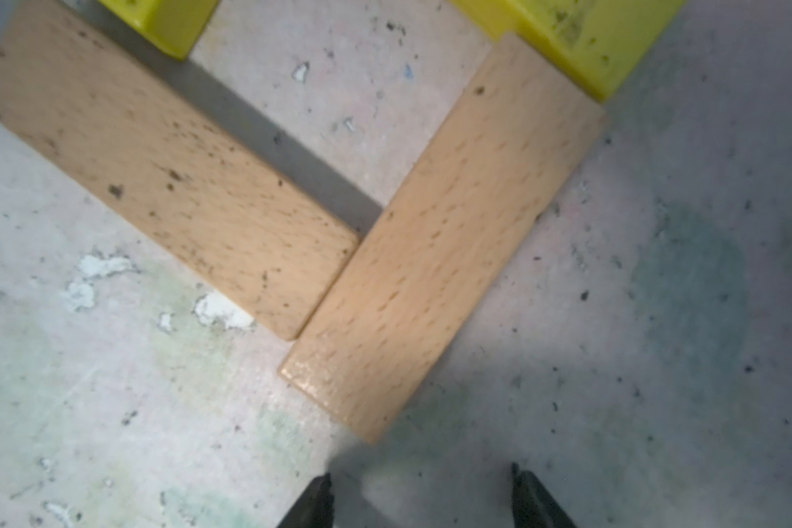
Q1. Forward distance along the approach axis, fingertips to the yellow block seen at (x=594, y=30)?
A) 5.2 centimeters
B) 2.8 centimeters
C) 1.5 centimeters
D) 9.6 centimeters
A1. B

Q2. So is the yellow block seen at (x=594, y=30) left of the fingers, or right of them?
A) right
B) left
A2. A

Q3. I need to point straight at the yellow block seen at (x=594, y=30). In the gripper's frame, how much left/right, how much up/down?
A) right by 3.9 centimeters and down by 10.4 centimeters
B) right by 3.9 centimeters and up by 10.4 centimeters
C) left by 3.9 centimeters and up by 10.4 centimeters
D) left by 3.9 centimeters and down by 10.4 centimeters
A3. B

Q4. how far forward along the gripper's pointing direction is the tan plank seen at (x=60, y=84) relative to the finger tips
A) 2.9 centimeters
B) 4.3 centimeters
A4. A

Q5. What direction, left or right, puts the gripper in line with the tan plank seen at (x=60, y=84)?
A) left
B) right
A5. A

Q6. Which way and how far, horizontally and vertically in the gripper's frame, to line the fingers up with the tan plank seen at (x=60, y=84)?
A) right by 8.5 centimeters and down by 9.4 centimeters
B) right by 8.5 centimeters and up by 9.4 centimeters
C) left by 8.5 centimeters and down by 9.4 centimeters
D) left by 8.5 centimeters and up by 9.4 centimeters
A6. D

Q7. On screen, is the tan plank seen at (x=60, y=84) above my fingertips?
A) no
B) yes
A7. B

